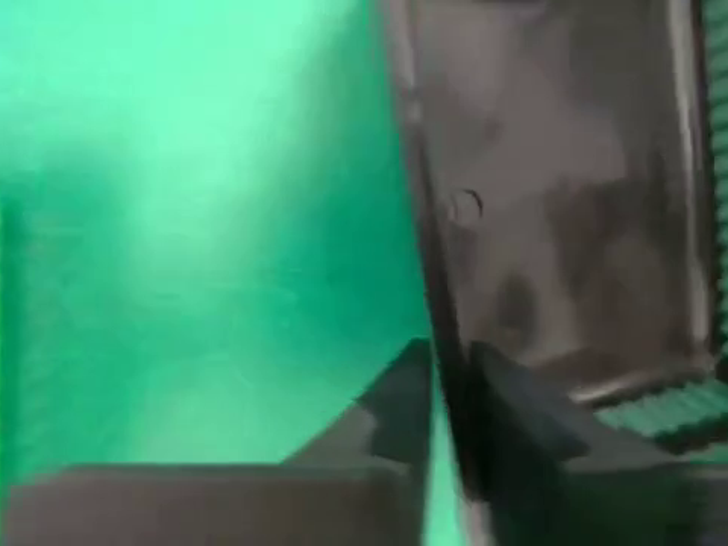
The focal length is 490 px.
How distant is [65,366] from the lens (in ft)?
0.43

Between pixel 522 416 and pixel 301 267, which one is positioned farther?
pixel 301 267

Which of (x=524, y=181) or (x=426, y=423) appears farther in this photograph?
(x=524, y=181)

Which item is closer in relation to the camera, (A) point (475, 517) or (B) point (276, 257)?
(A) point (475, 517)

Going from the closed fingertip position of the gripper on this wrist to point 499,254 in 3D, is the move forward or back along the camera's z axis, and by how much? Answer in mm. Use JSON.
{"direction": "forward", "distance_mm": 31}

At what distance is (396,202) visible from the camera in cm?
14.1

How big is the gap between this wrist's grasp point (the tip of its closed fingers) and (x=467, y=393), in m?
0.02

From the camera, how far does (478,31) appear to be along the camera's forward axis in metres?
0.13

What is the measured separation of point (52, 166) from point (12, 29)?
3.2cm

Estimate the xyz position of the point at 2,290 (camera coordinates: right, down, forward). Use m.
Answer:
(-0.089, 0.004, 0.128)

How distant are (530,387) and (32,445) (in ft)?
0.42

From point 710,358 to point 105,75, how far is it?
198 millimetres

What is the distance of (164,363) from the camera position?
0.14m

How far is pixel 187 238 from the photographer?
132mm

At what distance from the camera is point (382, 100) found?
5.37 inches

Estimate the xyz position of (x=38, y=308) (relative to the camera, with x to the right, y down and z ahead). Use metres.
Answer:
(-0.081, 0.009, 0.129)

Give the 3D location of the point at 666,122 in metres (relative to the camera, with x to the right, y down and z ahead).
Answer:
(0.094, -0.047, 0.145)

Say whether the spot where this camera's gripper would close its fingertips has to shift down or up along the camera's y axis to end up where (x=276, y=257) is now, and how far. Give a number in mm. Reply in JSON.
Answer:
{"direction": "up", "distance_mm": 24}

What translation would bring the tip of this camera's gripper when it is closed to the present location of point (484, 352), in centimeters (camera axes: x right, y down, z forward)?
(0.5, -0.5, -1.4)

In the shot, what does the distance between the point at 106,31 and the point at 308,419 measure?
113 millimetres

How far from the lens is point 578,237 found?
14.3cm

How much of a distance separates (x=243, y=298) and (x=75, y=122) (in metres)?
0.06

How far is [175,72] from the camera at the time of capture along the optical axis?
0.418 feet

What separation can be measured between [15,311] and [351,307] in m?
0.08

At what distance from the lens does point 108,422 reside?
13.5 centimetres
